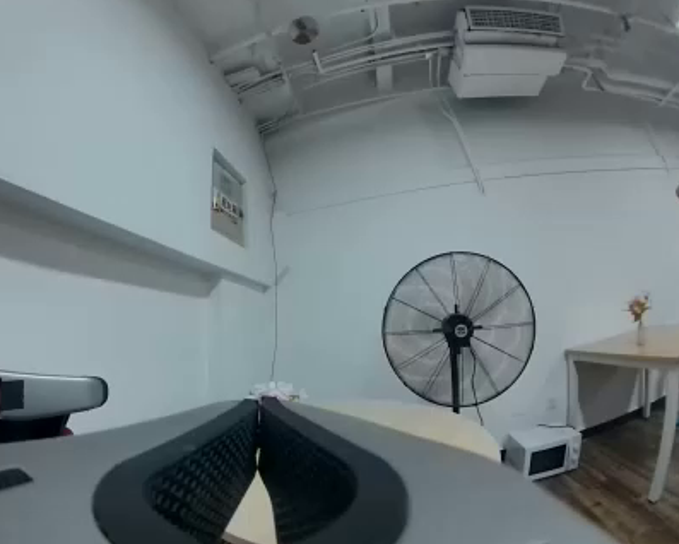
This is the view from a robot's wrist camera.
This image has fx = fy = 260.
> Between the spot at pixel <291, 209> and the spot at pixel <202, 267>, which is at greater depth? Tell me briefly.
The spot at pixel <291, 209>, it's more distant.
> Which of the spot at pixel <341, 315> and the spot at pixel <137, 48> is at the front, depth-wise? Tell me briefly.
Going with the spot at pixel <137, 48>.
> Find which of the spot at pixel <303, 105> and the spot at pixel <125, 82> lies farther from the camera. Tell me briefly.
That would be the spot at pixel <303, 105>.
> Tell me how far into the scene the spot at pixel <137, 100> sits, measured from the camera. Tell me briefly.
Roughly 0.75 metres.
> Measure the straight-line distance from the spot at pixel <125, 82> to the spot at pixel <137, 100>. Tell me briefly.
0.09 metres
